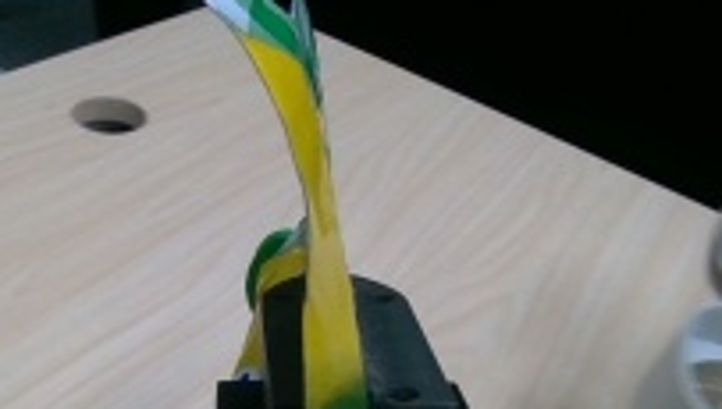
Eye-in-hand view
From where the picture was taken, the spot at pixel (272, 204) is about 47.2 centimetres away.
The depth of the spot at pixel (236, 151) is 51.1 centimetres.
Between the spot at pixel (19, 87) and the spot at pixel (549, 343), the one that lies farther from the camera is the spot at pixel (19, 87).
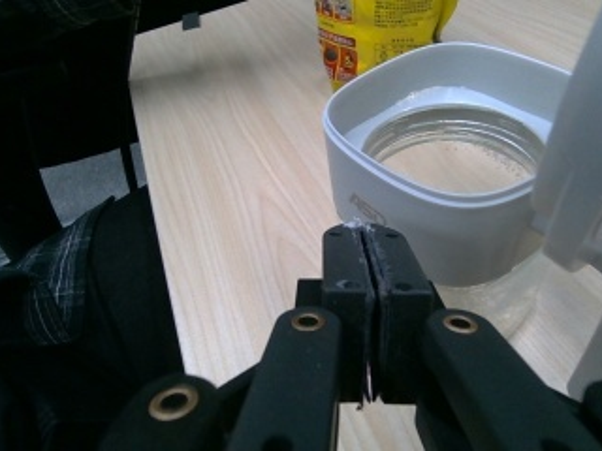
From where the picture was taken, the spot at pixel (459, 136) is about 15.8 centimetres away.
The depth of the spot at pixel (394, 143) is 16.1 centimetres.
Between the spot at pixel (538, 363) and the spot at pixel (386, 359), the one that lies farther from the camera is the spot at pixel (538, 363).
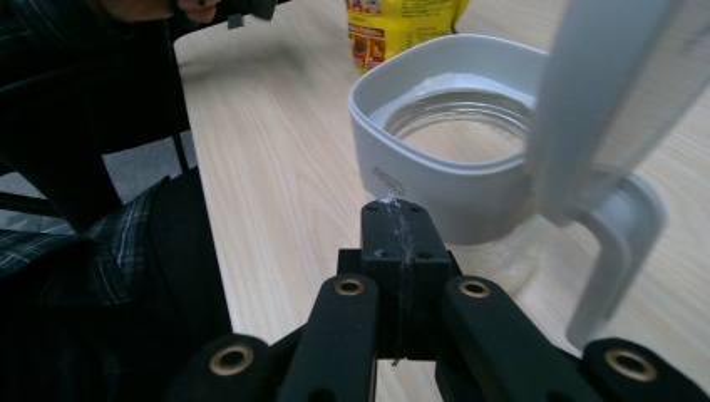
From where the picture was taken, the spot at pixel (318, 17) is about 46.4 centimetres away.
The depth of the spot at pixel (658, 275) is 17.8 centimetres.
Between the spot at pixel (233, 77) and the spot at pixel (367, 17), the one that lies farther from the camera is the spot at pixel (233, 77).
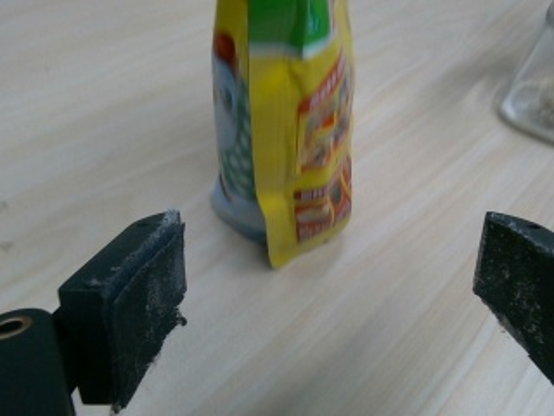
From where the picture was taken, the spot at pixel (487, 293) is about 9.2 centimetres away.
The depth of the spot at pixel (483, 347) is 16.1 centimetres.
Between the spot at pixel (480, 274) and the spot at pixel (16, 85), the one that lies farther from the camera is the spot at pixel (16, 85).
